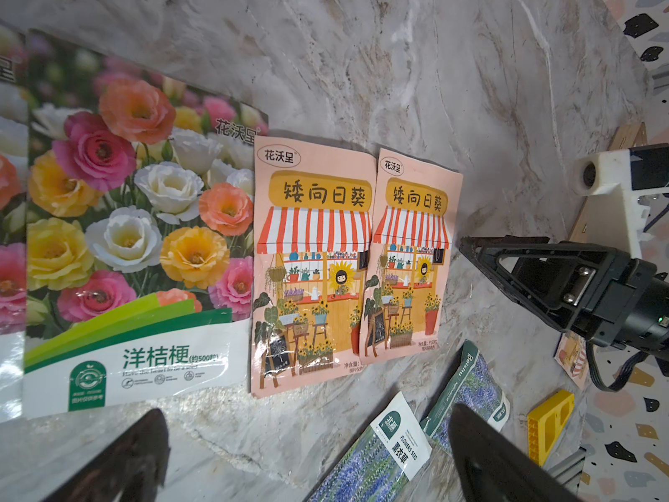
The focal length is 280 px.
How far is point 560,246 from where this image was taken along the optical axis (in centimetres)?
23.4

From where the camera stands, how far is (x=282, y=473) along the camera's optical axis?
8.56 inches

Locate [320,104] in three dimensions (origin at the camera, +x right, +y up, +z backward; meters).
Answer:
(-0.011, 0.099, -0.208)

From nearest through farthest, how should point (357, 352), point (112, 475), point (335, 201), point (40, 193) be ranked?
point (112, 475)
point (40, 193)
point (335, 201)
point (357, 352)

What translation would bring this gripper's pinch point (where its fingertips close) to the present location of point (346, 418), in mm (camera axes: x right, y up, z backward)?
(18, -88, -157)

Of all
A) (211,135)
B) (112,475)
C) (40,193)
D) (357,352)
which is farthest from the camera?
(357,352)

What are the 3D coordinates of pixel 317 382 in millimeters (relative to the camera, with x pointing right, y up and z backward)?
(-14, -101, -225)

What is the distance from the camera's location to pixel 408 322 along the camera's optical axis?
276mm

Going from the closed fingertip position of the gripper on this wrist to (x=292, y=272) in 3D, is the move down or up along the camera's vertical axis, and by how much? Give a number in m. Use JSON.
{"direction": "up", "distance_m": 0.039}

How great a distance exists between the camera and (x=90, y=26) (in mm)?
132

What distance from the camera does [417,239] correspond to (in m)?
0.275

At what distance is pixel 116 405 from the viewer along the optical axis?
14.9cm

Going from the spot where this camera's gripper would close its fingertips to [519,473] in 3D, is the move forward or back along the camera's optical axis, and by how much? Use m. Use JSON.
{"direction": "back", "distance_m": 0.026}

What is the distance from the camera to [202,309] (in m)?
0.170

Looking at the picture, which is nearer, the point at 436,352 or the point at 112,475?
the point at 112,475

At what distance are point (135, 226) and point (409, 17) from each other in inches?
10.22

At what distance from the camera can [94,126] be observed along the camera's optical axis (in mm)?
134

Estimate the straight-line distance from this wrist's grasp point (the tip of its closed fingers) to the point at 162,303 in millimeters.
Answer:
116

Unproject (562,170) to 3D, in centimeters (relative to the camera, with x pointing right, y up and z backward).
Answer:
(31.9, 10.6, -43.2)

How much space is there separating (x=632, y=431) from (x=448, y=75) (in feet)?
2.468

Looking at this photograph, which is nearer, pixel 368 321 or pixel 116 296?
pixel 116 296

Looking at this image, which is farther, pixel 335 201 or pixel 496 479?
pixel 335 201

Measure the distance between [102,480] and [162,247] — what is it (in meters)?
0.119

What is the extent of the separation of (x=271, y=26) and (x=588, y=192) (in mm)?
275

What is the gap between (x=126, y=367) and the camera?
0.149 m

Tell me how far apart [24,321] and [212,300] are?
0.089 m

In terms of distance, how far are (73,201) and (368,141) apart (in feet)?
0.649
